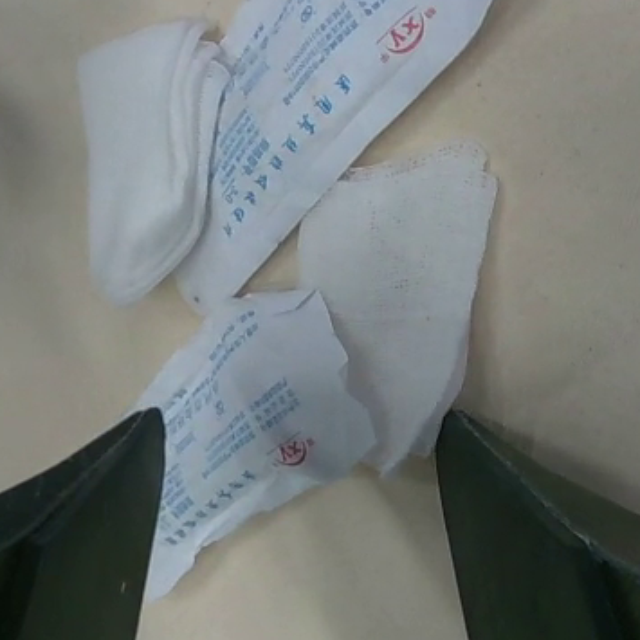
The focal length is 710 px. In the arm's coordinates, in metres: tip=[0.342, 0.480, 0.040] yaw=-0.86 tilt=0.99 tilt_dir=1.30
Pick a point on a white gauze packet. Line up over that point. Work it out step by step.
White gauze packet: at (265, 424)
Going straight down, the gripper lands at: (332, 417)
Error right in the picture ≈ -0.017 m
Error up in the picture ≈ -0.003 m
Picture right, in the arm's axes = (cos(yaw), sin(yaw)) = (cos(-0.86), sin(-0.86)) = (0.652, -0.758)
Picture up, in the arm's axes = (-sin(yaw), cos(yaw)) = (0.758, 0.652)
Move = error right * picture right + error up * picture up = -0.017 * (0.652, -0.758) + (-0.003) * (0.758, 0.652) = (-0.013, 0.011) m
New position = tip + move = (0.342, 0.480) + (-0.013, 0.011) = (0.329, 0.491) m
Length of the move = sqrt((-0.013)^2 + 0.011^2) = 0.017 m
Lined up already (within 0.02 m)? 0.017 < 0.02, so yes
